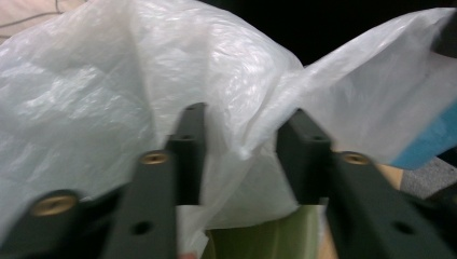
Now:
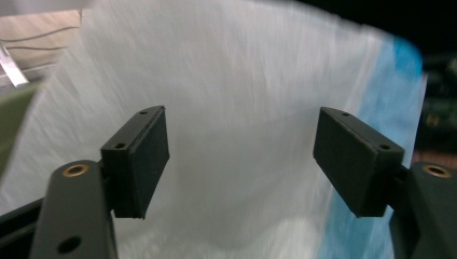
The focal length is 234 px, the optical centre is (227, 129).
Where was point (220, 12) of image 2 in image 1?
out of view
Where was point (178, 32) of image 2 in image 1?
out of view
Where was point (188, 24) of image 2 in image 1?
out of view
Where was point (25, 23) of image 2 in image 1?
out of view
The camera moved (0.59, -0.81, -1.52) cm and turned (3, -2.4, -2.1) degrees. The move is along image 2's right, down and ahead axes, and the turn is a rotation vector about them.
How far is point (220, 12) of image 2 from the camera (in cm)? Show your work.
In image 1: out of view, so can't triangulate
Depth ≈ 10.6 cm
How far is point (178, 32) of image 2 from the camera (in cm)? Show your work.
In image 1: out of view, so can't triangulate
Depth ≈ 10.8 cm
